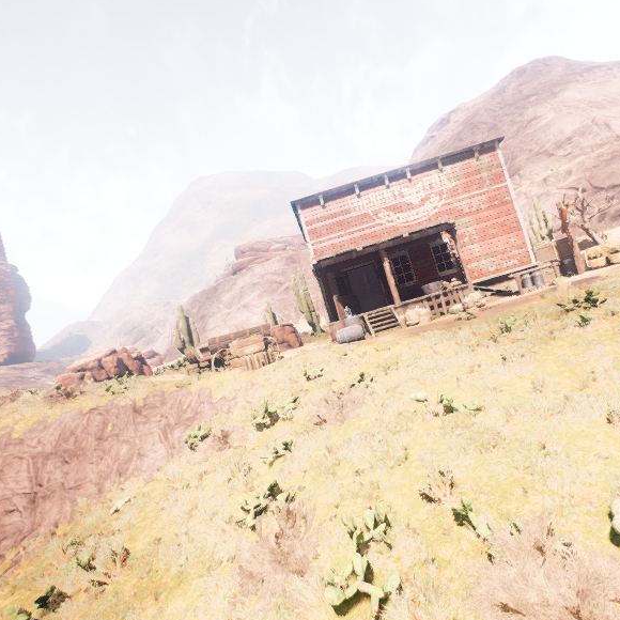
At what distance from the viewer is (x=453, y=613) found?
3.02 m

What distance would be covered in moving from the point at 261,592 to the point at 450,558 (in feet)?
7.57

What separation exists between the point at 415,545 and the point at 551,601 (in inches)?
53.6

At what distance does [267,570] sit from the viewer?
13.5 feet

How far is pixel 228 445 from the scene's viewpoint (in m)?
7.90

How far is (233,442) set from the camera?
27.3 ft

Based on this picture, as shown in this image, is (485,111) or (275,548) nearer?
(275,548)

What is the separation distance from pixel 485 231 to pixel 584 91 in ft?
132

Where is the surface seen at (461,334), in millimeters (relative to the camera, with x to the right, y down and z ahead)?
(3698, 590, 8266)

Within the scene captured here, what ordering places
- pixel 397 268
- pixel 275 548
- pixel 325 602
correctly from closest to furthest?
pixel 325 602
pixel 275 548
pixel 397 268

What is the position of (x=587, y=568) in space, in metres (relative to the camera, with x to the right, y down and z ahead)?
(2.33, 2.17, 2.81)

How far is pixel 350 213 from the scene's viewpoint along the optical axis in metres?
16.6

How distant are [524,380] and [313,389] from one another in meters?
4.95

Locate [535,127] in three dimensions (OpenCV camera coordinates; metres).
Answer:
(26.52, -21.47, 39.73)

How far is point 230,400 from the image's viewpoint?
33.8 ft

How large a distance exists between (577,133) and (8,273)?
8695 centimetres

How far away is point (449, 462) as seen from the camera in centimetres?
495

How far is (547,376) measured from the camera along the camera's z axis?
590 cm

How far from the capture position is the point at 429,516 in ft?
13.7

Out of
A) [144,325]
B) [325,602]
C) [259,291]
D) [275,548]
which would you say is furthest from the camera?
[144,325]

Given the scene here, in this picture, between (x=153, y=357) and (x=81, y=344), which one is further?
(x=81, y=344)

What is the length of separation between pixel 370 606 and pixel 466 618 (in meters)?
0.94

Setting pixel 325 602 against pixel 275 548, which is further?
pixel 275 548
